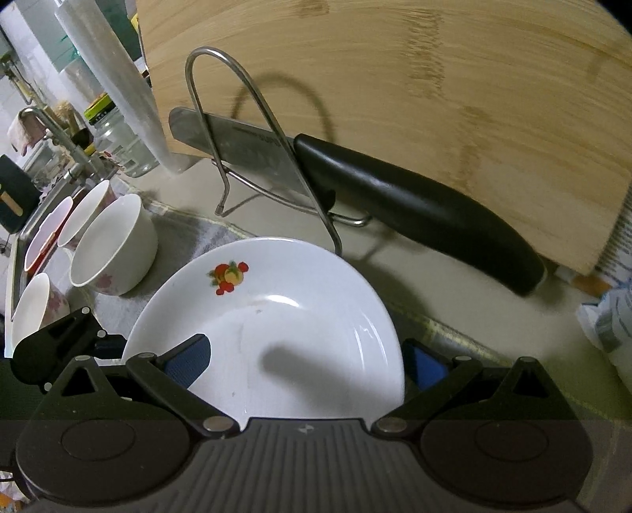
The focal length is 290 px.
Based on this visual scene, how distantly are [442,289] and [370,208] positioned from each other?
0.073 meters

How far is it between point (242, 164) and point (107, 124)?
31.5 cm

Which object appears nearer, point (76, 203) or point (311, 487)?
point (311, 487)

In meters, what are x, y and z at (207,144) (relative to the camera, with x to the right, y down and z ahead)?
(-0.078, -0.098, 0.208)

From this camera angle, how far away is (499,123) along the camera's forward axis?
0.278 ft

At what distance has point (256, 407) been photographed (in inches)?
6.05

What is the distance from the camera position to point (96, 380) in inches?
2.59

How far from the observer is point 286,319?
0.177 meters

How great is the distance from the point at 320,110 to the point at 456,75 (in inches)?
2.85

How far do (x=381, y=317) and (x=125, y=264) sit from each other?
0.697 feet

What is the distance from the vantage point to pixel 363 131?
0.128 metres

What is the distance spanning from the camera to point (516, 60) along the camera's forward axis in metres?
0.064

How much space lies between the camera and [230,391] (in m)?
0.163

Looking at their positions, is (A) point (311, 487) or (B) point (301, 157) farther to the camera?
(B) point (301, 157)

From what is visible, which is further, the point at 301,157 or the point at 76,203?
the point at 76,203

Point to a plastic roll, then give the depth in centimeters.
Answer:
(115, 75), 22.4 centimeters

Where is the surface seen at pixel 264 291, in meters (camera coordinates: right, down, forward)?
(-0.027, 0.014, 0.189)

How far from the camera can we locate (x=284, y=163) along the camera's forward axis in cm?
15.7
